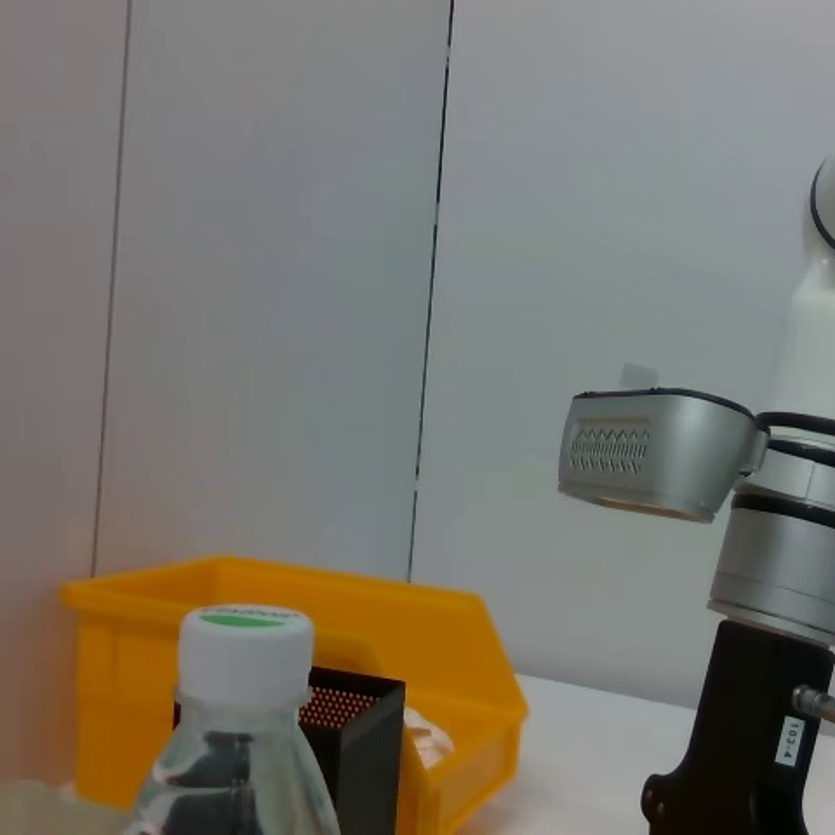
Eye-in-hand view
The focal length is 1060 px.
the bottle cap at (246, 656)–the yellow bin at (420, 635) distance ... 38 cm
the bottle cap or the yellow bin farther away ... the yellow bin
